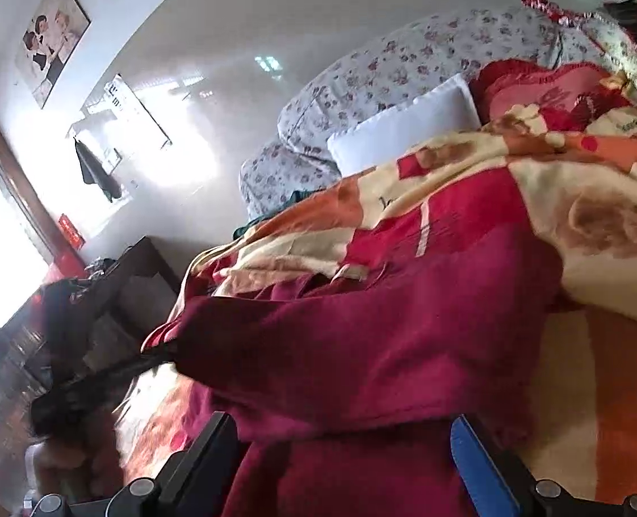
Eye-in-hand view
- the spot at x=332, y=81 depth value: 92.8 cm
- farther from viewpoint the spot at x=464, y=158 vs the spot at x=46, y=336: the spot at x=464, y=158
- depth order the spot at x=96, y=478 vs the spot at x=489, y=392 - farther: the spot at x=96, y=478
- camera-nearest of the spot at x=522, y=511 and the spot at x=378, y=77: the spot at x=522, y=511
